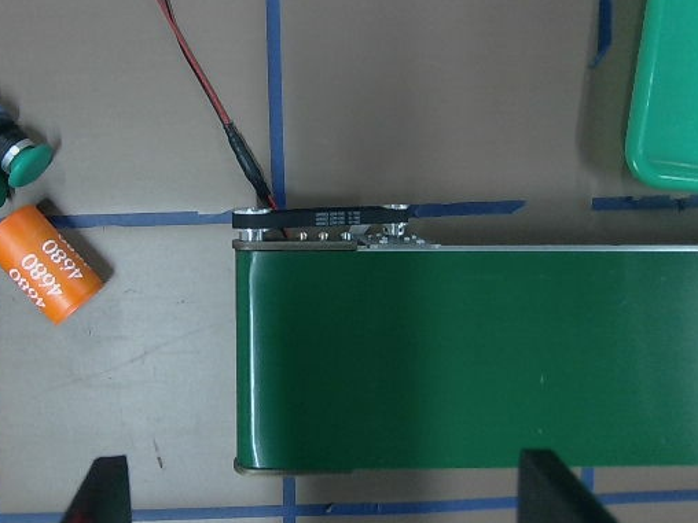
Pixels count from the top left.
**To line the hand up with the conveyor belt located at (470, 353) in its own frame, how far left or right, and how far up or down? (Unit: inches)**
Right by 4.8 inches, then down by 1.8 inches

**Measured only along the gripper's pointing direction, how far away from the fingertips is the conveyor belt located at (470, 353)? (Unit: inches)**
10.3 inches

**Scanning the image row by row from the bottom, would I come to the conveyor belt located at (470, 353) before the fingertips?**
No

